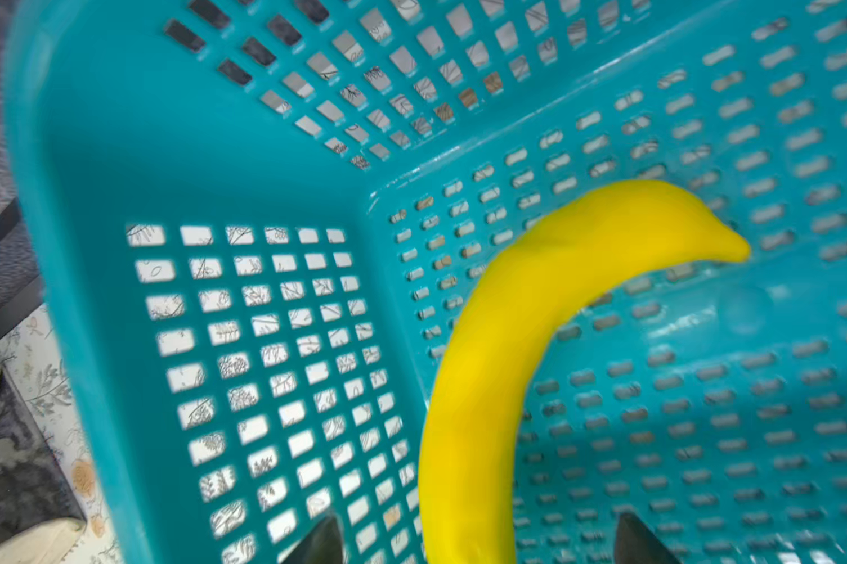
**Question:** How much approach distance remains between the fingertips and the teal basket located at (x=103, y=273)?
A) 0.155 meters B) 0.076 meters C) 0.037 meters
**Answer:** C

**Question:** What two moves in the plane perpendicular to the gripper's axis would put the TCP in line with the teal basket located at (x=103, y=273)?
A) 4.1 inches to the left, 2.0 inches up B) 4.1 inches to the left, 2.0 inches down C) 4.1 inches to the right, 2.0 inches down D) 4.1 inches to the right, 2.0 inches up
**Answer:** A

